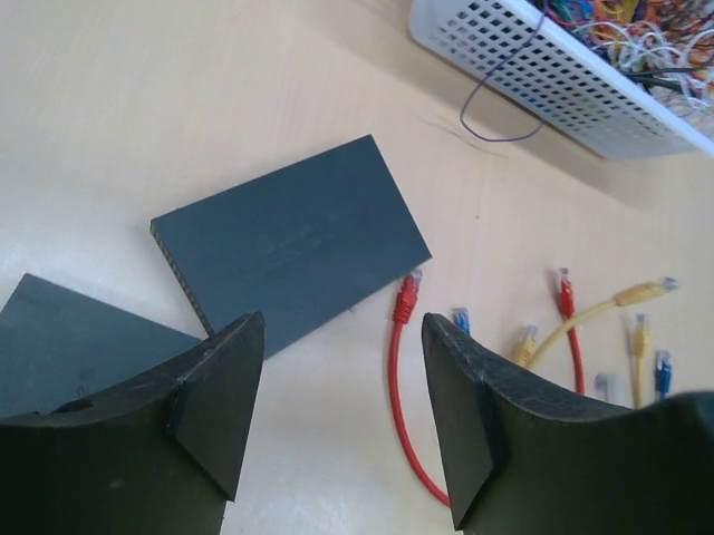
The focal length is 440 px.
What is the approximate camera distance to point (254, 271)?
25.5 centimetres

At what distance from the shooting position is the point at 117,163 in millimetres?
252

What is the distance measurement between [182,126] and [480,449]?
26.7 centimetres

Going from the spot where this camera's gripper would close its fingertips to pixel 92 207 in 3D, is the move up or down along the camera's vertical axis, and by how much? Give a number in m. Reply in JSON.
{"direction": "up", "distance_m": 0.053}

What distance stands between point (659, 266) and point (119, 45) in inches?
21.72

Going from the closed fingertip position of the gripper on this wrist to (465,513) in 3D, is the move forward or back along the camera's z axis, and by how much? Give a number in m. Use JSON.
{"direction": "back", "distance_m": 0.060}

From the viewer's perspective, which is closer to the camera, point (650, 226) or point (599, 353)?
point (599, 353)

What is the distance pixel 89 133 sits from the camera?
0.248 meters

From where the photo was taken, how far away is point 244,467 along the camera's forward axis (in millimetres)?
259

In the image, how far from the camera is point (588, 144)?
441 mm

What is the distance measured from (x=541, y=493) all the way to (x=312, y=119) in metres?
0.300

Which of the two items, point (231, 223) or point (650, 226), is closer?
point (231, 223)

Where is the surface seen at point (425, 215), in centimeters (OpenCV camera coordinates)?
(5.2, -4.6, 34.9)

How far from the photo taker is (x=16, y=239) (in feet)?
0.736

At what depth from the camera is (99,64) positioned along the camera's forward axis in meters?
0.256

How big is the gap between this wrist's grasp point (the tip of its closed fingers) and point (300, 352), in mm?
145

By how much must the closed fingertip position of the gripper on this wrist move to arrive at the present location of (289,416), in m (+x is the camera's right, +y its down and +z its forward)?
(-0.039, 0.074, 0.126)

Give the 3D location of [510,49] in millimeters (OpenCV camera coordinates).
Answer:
(115, -172, 332)

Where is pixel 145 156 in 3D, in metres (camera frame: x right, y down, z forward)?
(-0.129, -0.070, 0.260)

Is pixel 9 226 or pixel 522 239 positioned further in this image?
pixel 522 239

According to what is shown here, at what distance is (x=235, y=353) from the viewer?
4.55 inches

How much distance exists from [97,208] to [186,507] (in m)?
0.213

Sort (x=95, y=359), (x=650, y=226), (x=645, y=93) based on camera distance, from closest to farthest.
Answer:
(x=95, y=359) < (x=645, y=93) < (x=650, y=226)

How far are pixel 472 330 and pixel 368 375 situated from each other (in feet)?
0.330

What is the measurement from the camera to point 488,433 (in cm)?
7.2

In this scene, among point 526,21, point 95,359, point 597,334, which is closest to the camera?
point 95,359

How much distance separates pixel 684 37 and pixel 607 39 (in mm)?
78
